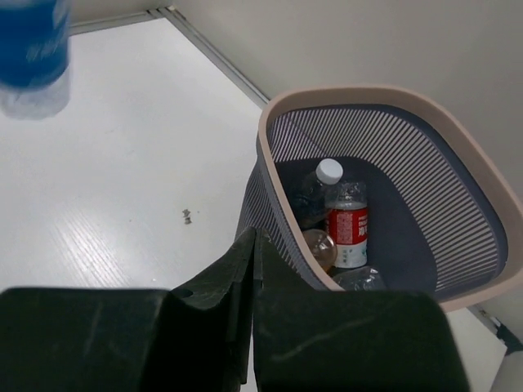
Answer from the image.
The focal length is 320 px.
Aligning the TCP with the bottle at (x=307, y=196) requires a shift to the right.
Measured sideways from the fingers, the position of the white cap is 0.08 meters to the right.
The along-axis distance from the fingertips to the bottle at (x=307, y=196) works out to 0.20 meters.
